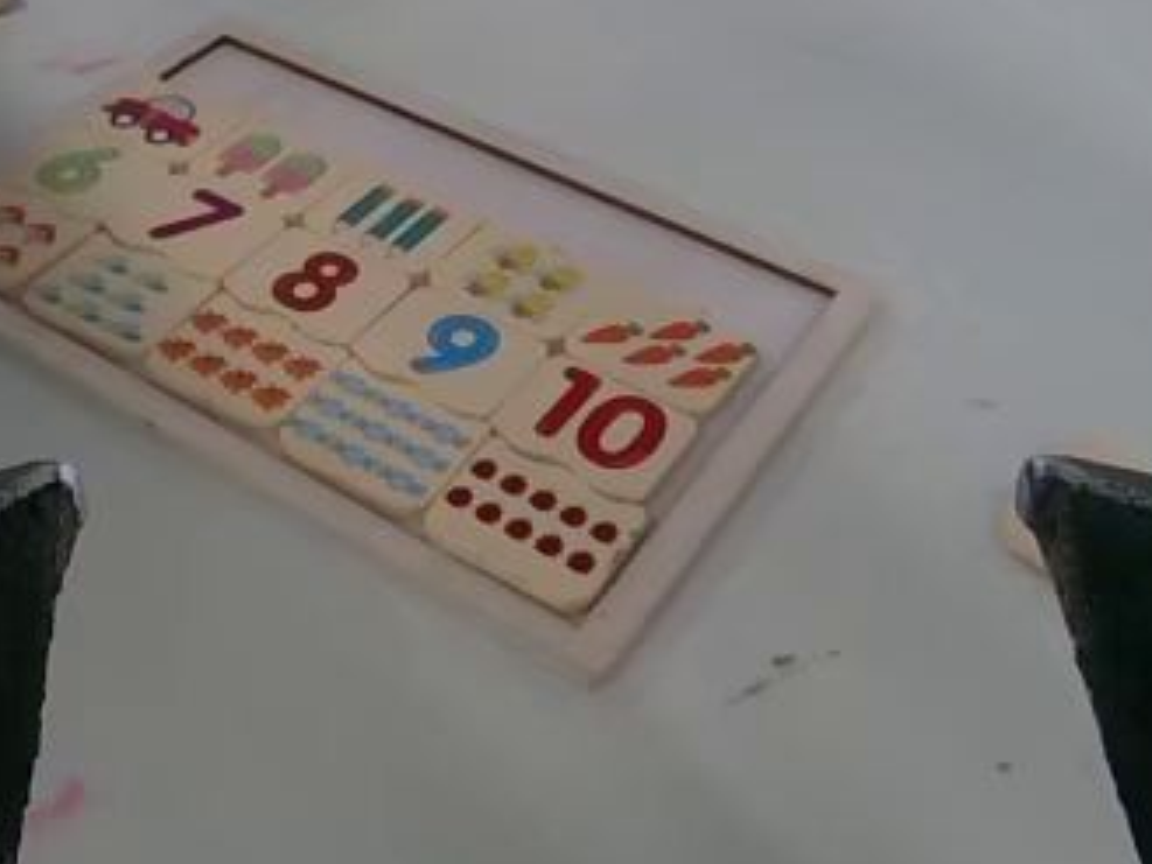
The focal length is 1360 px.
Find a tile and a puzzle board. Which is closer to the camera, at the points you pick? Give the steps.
Tile: at (526, 522), depth ≈ 25.3 cm
Puzzle board: at (502, 365), depth ≈ 28.2 cm
Comparison: 25.3 < 28.2
Closer: tile
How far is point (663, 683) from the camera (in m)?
0.23
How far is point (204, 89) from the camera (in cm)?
36.1
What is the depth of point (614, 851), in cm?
21.0
